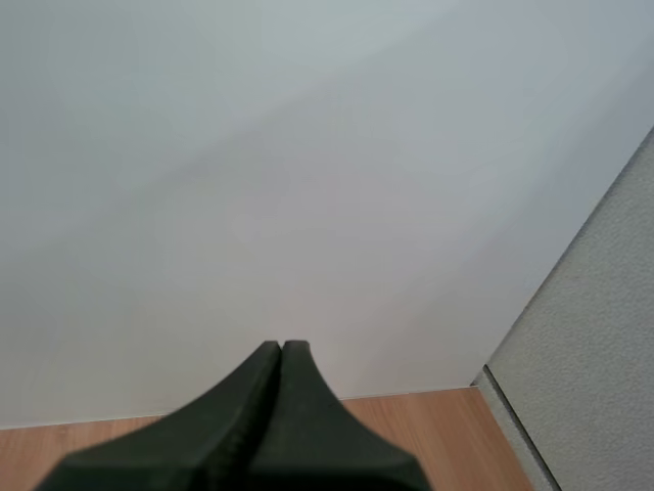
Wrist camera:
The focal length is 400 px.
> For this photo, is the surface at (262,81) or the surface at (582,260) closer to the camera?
the surface at (262,81)
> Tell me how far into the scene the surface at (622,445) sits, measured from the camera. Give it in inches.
15.2 inches
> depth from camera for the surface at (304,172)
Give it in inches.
11.9 inches
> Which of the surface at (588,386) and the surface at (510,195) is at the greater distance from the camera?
the surface at (588,386)
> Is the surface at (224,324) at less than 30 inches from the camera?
yes
